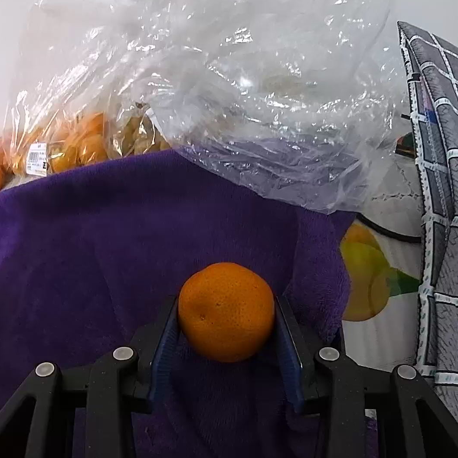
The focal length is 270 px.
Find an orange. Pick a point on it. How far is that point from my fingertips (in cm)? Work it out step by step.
Where the fingertips would meet: pixel (229, 308), depth ≈ 12.9 cm
Orange: pixel (224, 302), depth ≈ 9.9 cm
Forward = object depth − fingertip depth = 9.9 − 12.9 = -3.0 cm
Right of the fingertips ≈ -0.2 cm
Down from the fingertips ≈ -1.1 cm
Total distance = √(forward² + right² + down²) = √((-3.0)² + (-0.2)² + (-1.1)²) = 3.2 cm
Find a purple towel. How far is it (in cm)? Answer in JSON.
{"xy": [86, 250], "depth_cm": 17.6}
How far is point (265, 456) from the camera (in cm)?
8.5
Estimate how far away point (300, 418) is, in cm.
8.7
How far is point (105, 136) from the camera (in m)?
0.231
